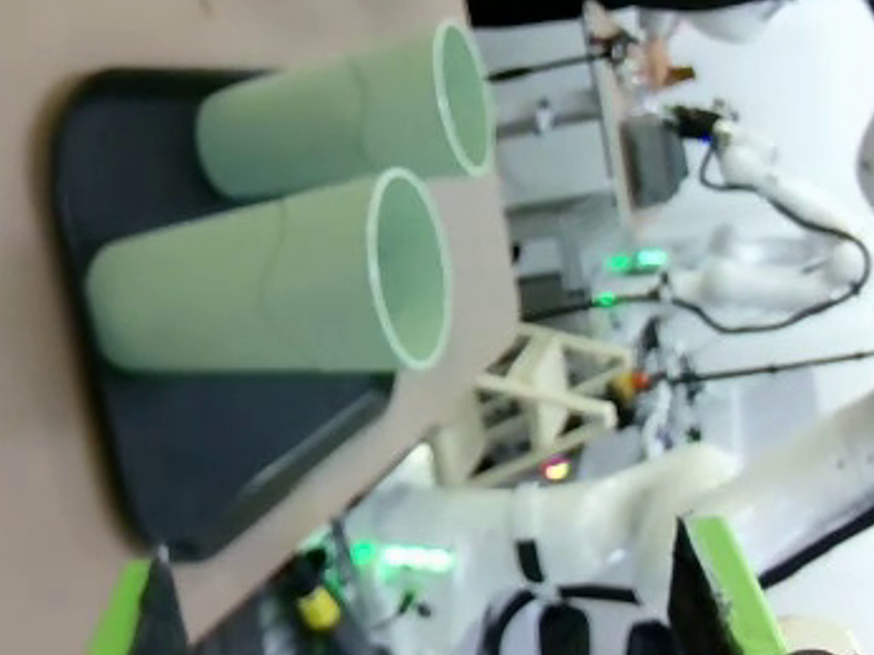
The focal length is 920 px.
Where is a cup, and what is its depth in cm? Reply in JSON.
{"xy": [404, 104], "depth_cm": 46.3}
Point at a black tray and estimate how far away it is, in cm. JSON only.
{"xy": [207, 447], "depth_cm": 50.5}
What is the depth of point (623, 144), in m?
2.196
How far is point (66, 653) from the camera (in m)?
0.381
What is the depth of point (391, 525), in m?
1.000
